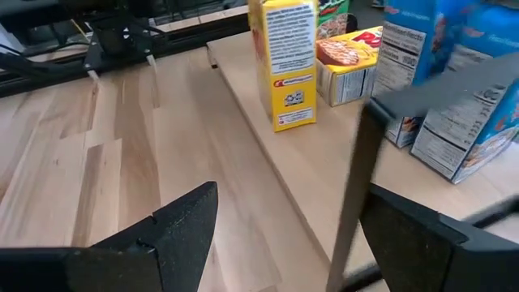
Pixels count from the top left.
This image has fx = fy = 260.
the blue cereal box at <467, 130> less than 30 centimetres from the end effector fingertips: yes
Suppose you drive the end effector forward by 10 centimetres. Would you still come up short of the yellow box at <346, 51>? yes
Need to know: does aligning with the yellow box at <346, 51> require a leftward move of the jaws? no
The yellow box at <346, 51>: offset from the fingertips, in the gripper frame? right 7.7 centimetres / up 5.1 centimetres / forward 20.6 centimetres
